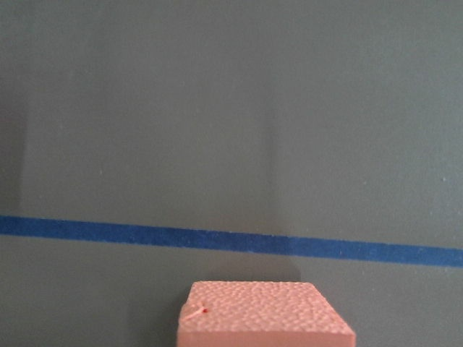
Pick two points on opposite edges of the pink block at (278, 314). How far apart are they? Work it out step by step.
True size ≈ 6.0 cm
Edge pixels: (180, 314), (338, 314)
Apparent size = 338 − 180 = 158 px
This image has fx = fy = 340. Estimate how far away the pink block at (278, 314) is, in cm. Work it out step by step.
Distance from the camera = focal length × true size ÷ apparent size = 340 × 6.0 ÷ 158 = 12.9 cm
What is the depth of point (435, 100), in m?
0.182
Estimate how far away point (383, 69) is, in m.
0.182
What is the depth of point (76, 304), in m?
0.172
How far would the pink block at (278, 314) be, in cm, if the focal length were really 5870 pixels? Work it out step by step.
Distance from the camera = focal length × true size ÷ apparent size = 5870 × 6.0 ÷ 158 = 222.9 cm
